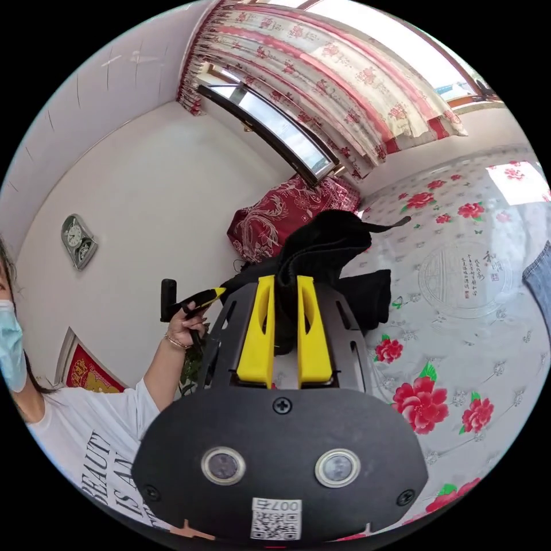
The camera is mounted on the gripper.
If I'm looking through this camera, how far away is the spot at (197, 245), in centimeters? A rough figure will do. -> 139 centimeters
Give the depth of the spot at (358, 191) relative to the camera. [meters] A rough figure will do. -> 1.41 meters
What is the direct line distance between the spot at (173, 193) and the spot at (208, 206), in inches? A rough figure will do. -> 15 inches
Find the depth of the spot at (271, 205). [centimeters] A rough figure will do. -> 119 centimeters
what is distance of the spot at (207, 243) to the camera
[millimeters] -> 1427 millimeters
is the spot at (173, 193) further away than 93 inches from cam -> no
